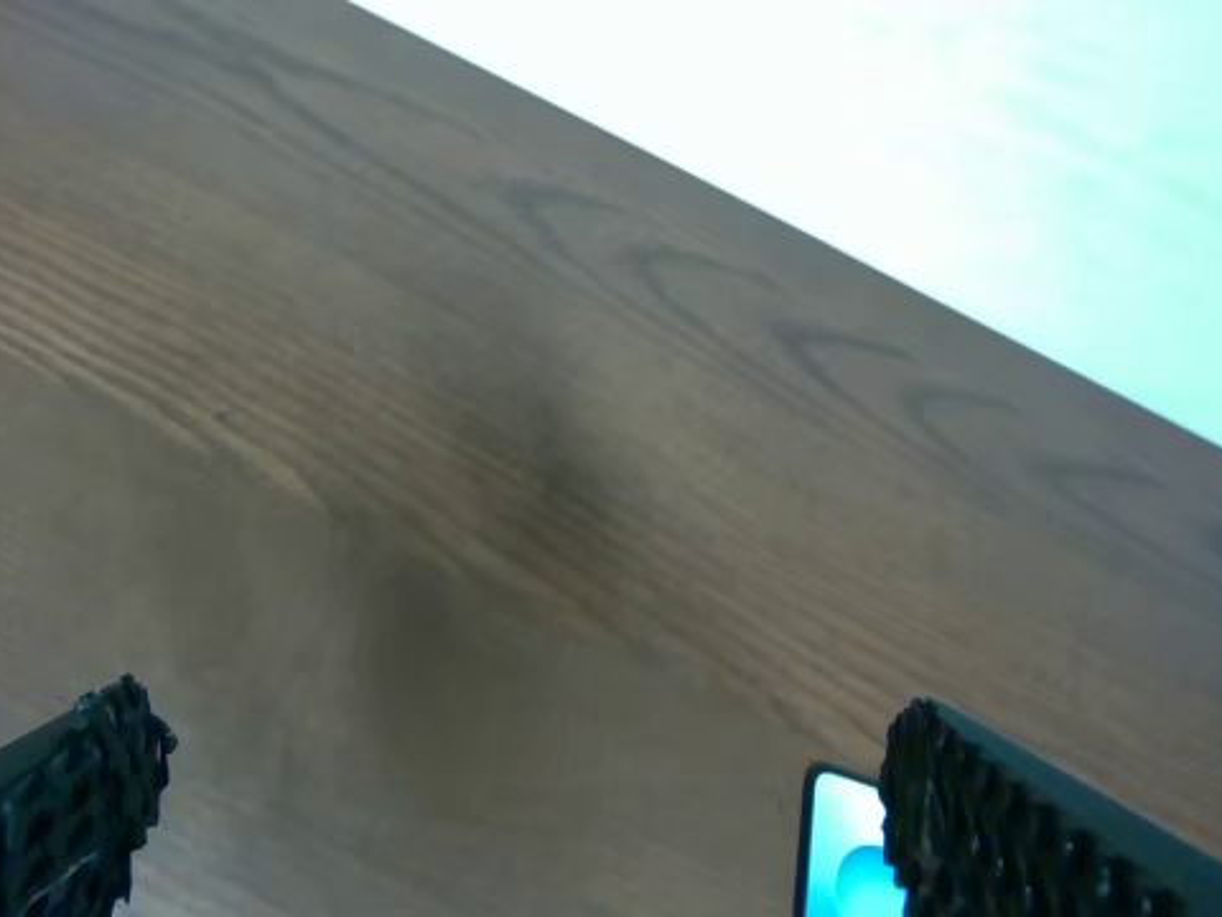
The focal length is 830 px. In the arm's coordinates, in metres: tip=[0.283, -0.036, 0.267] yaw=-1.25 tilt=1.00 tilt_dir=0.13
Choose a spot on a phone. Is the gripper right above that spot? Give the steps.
Phone: pixel (849, 880)
Going straight down, the gripper lands at: (314, 875)
Error right in the picture ≈ 0.242 m
Error up in the picture ≈ 0.003 m
Picture right, in the arm's axes = (cos(yaw), sin(yaw)) = (cos(-1.25), sin(-1.25)) = (0.315, -0.949)
Picture up, in the arm's axes = (-sin(yaw), cos(yaw)) = (0.949, 0.315)
Move = error right × picture right + error up × picture up = 0.242 × (0.315, -0.949) + 0.003 × (0.949, 0.315) = (0.079, -0.229) m
Goal = tip + move = (0.283, -0.036) + (0.079, -0.229) = (0.362, -0.265) m
Length of the move = √(0.079² + (-0.229)²) = 0.242 m
Lined up (within 0.02 m)? 0.242 ≥ 0.02, so no
